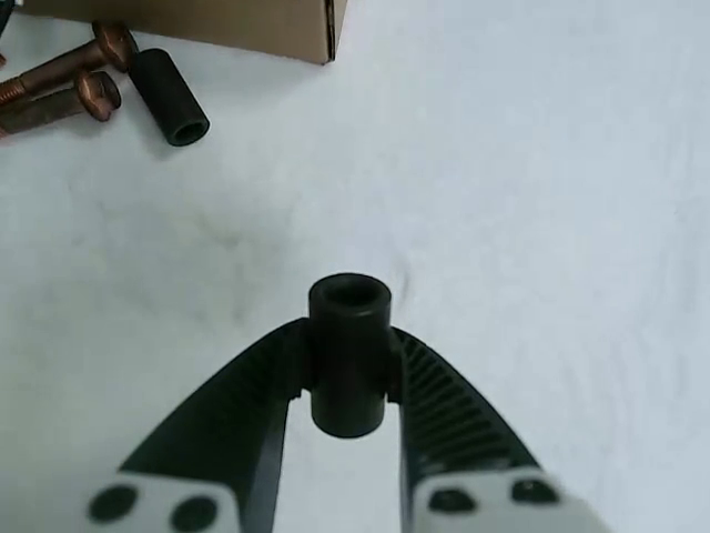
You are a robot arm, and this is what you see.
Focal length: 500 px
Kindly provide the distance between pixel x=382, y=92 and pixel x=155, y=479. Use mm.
about 178 mm
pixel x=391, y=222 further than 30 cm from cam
nope
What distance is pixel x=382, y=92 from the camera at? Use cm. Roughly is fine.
about 21 cm
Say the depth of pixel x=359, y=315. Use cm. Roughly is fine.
about 12 cm
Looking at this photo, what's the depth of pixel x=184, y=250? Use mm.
about 201 mm
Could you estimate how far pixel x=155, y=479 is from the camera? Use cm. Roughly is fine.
about 8 cm
